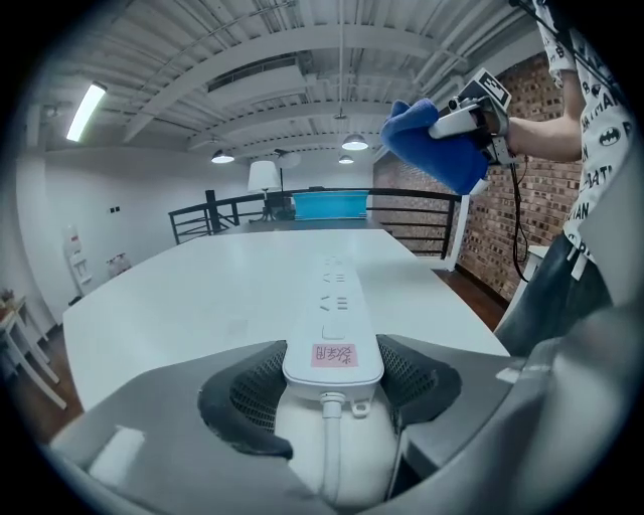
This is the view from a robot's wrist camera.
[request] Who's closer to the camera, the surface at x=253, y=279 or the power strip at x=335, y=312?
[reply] the power strip at x=335, y=312
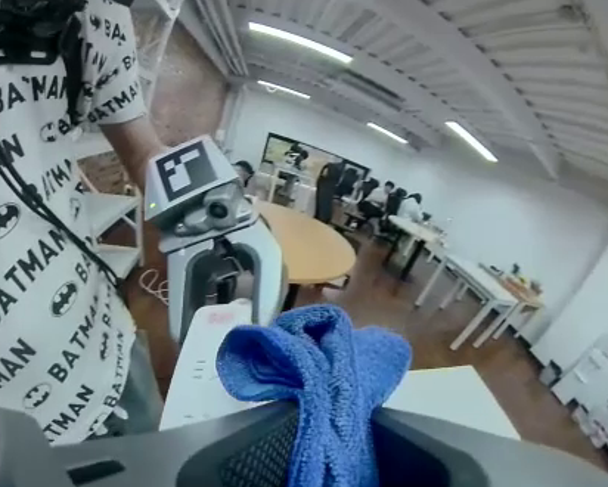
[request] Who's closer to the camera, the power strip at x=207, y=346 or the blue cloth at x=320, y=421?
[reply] the blue cloth
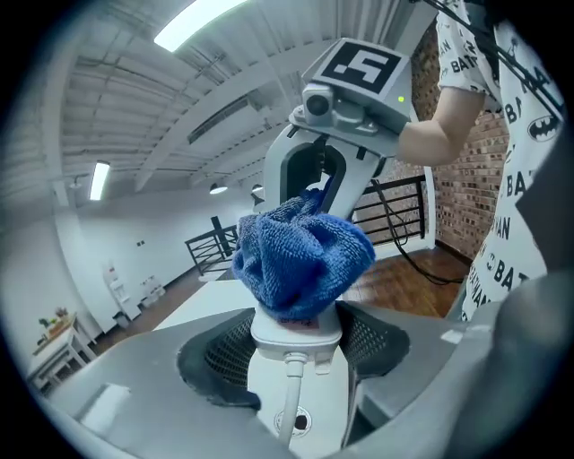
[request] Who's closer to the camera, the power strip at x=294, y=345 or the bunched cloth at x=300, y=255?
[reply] the power strip
